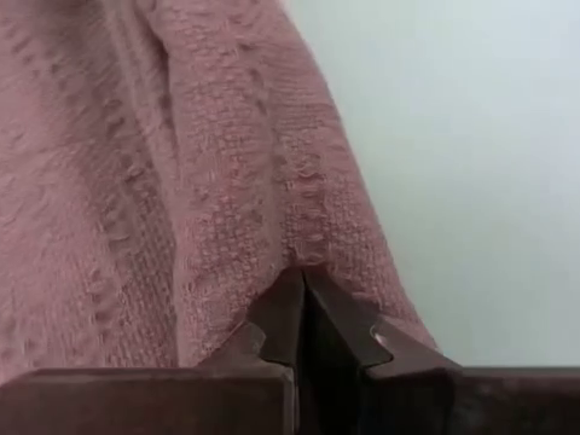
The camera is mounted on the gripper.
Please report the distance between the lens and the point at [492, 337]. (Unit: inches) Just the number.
5.2
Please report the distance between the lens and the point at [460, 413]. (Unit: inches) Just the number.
1.5
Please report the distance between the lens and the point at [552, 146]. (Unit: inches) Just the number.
5.4
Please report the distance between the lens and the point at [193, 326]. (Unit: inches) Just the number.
4.3
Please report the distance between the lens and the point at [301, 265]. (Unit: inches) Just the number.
4.3
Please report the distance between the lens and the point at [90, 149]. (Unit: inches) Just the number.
5.3
